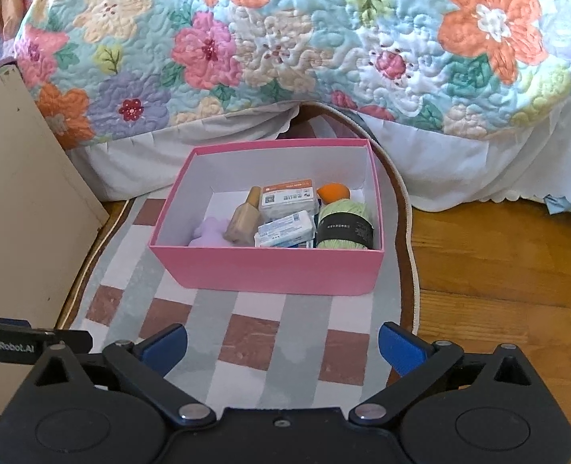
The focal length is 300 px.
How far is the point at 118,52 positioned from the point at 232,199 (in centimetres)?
35.1

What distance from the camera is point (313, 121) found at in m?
0.53

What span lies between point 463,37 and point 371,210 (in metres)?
0.27

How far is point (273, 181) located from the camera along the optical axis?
1.664 ft

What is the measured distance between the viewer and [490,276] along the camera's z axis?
1.250ft

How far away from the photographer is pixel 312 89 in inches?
16.46

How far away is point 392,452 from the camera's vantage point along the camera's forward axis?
4.1 cm

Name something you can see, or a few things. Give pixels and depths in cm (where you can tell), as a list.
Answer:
- wooden floor (506, 269): 38.2 cm
- orange ball (334, 192)
- beige bottle (244, 221): 43.7 cm
- beige cabinet panel (14, 205)
- black band (344, 227)
- floral quilt (286, 53): 36.2 cm

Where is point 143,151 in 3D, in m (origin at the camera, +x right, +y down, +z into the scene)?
(-0.275, -0.163, 0.520)

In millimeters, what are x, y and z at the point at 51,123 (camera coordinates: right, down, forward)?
(-449, -221, 413)

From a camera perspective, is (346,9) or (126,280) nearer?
(346,9)

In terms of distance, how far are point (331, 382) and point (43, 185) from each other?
537 mm

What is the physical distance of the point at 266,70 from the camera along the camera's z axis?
40.5cm

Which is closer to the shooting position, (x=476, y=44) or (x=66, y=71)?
(x=476, y=44)

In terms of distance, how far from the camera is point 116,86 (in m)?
0.42

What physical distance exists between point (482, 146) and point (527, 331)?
280mm

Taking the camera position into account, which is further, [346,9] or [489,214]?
[489,214]

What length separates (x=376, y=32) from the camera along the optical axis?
0.958ft
